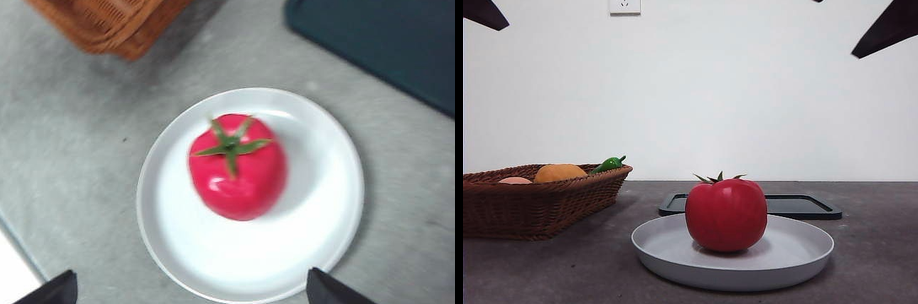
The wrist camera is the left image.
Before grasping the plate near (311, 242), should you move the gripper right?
Yes.
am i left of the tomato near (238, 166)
Yes.
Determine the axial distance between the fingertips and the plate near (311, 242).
15.8 cm.
